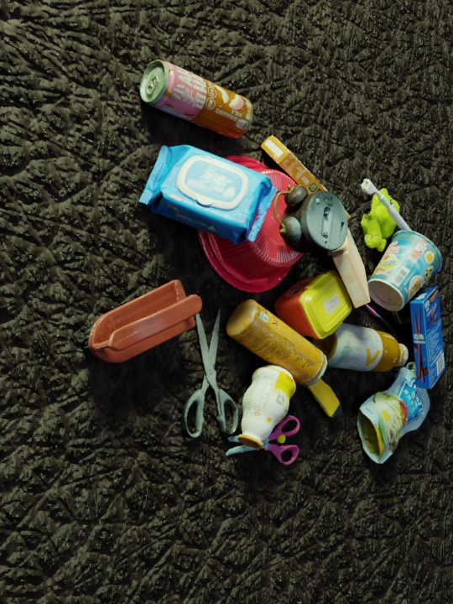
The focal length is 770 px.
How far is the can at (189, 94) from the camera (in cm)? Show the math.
Edges: (142, 74), (251, 123)
True size parallel to the image plane ≈ 15.5 cm
Size in the image = sqrt((251 - 142)^2 + (123 - 74)^2) = 120 px
Depth = focal length * true size / size in the image = 770 * 15.5 / 120 = 99.5 cm
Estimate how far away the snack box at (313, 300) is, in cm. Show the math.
Edges: (277, 315), (342, 282)
True size parallel to the image plane ≈ 10.5 cm
Size in the image = sqrt((342 - 277)^2 + (315 - 282)^2) = 73 px
Depth = focal length * true size / size in the image = 770 * 10.5 / 73 = 110.8 cm
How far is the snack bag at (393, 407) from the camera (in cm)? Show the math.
Edges: (426, 389), (364, 452)
True size parallel to the image plane ≈ 14.5 cm
Size in the image = sqrt((426 - 364)^2 + (452 - 389)^2) = 88 px
Depth = focal length * true size / size in the image = 770 * 14.5 / 88 = 126.9 cm
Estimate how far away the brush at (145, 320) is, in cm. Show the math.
Edges: (89, 349), (198, 296)
True size parallel to the image plane ≈ 14.2 cm
Size in the image = sqrt((198 - 89)^2 + (349 - 296)^2) = 121 px
Depth = focal length * true size / size in the image = 770 * 14.2 / 121 = 90.4 cm
